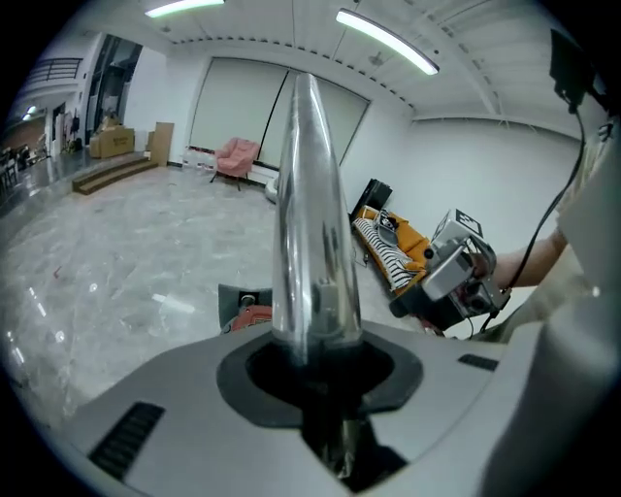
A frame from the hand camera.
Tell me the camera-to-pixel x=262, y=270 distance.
1.24 m
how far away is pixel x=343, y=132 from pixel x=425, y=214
2.24 m
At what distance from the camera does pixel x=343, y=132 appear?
2.53 m
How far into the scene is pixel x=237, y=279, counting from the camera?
1.08 m
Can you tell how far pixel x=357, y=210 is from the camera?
2.59 m
